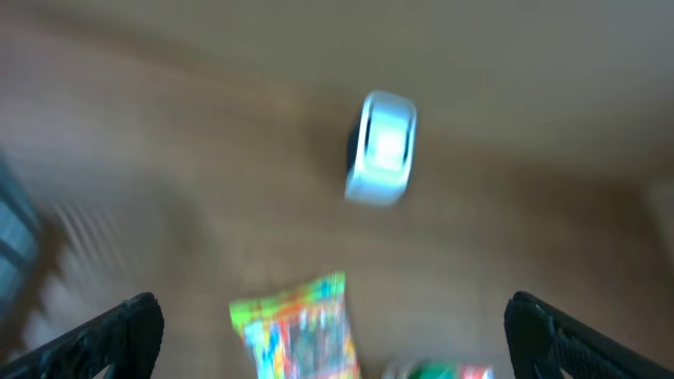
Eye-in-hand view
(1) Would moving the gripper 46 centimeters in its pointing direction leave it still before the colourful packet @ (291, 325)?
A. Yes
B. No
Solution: B
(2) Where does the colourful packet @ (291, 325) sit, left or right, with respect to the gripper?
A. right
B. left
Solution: B
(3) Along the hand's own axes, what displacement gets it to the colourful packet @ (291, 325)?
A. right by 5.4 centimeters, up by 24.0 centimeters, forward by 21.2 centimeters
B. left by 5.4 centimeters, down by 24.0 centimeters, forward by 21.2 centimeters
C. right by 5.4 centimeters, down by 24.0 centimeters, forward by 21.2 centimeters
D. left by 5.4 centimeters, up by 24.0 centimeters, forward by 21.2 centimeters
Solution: B
